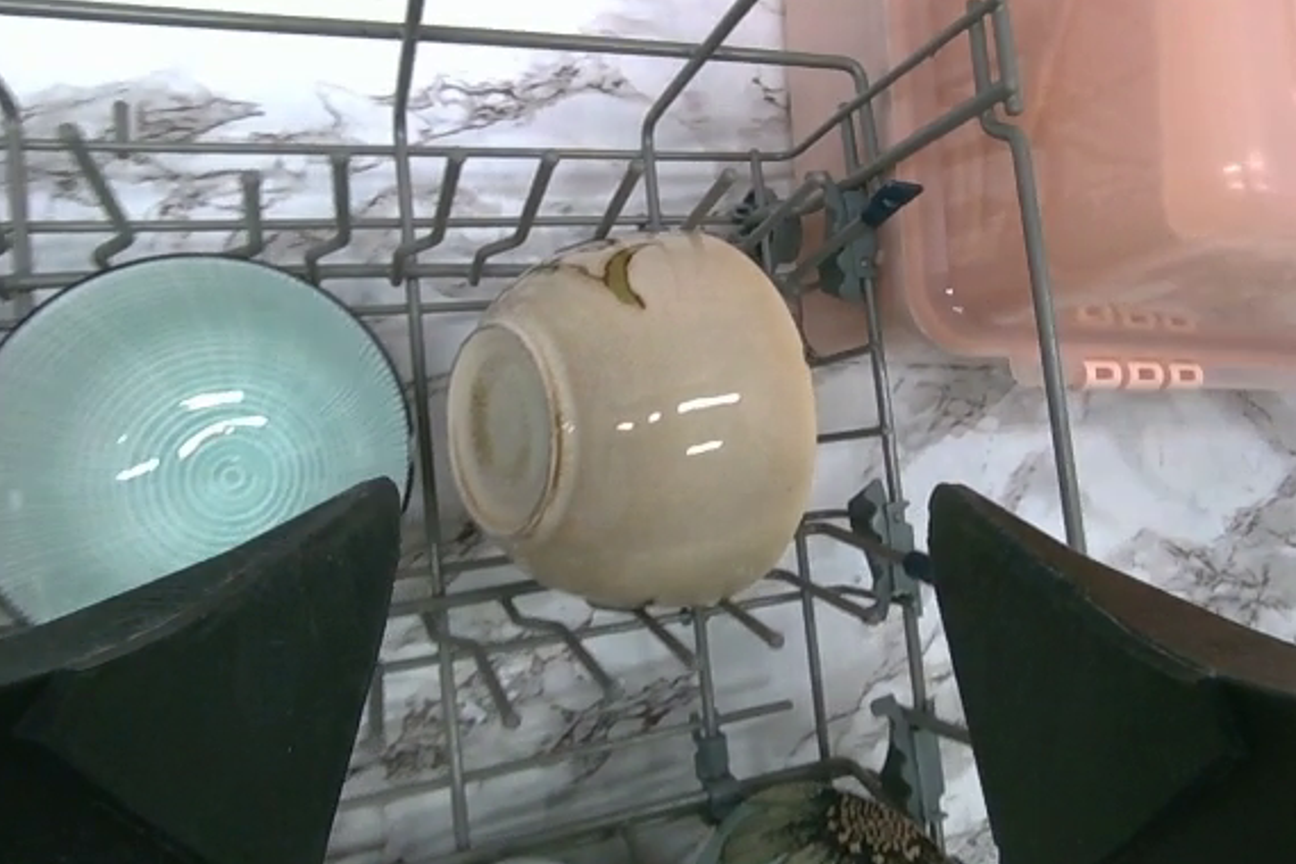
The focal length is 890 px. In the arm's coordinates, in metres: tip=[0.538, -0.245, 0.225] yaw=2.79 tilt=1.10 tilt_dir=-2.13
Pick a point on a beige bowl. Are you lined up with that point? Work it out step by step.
Beige bowl: pixel (633, 408)
Spot straight below the gripper: (550, 522)
Gap right in the image ≈ 0.016 m
Gap up in the image ≈ 0.027 m
Image right, in the arm's axes = (cos(yaw), sin(yaw)) = (cos(2.79), sin(2.79)) = (-0.939, 0.344)
Image up, in the arm's axes = (-sin(yaw), cos(yaw)) = (-0.344, -0.939)
Move = gap right × image right + gap up × image up = 0.016 × (-0.939, 0.344) + 0.027 × (-0.344, -0.939) = (-0.024, -0.020) m
New position = tip + move = (0.538, -0.245) + (-0.024, -0.020) = (0.514, -0.265) m
Distance to move = √((-0.024)² + (-0.020)²) = 0.031 m
Lined up (within 0.02 m)? 0.031 ≥ 0.02, so no
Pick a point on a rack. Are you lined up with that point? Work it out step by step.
Rack: pixel (471, 617)
Spot straight below the gripper: (550, 522)
Gap right in the image ≈ -0.002 m
Gap up in the image ≈ -0.030 m
Image right, in the arm's axes = (cos(yaw), sin(yaw)) = (cos(2.79), sin(2.79)) = (-0.939, 0.344)
Image up, in the arm's axes = (-sin(yaw), cos(yaw)) = (-0.344, -0.939)
Move = gap right × image right + gap up × image up = -0.002 × (-0.939, 0.344) + (-0.030) × (-0.344, -0.939) = (0.012, 0.027) m
New position = tip + move = (0.538, -0.245) + (0.012, 0.027) = (0.550, -0.218) m
Distance to move = √(0.012² + 0.027²) = 0.030 m
Lined up (within 0.02 m)? 0.030 ≥ 0.02, so no
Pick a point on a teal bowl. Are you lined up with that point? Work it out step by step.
Teal bowl: pixel (187, 401)
Spot straight below the gripper: (550, 522)
Gap right in the image ≈ -0.093 m
Gap up in the image ≈ 0.036 m
Image right, in the arm's axes = (cos(yaw), sin(yaw)) = (cos(2.79), sin(2.79)) = (-0.939, 0.344)
Image up, in the arm's axes = (-sin(yaw), cos(yaw)) = (-0.344, -0.939)
Move = gap right × image right + gap up × image up = -0.093 × (-0.939, 0.344) + 0.036 × (-0.344, -0.939) = (0.075, -0.066) m
New position = tip + move = (0.538, -0.245) + (0.075, -0.066) = (0.613, -0.311) m
Distance to move = √(0.075² + (-0.066)²) = 0.100 m
Lined up (within 0.02 m)? 0.100 ≥ 0.02, so no
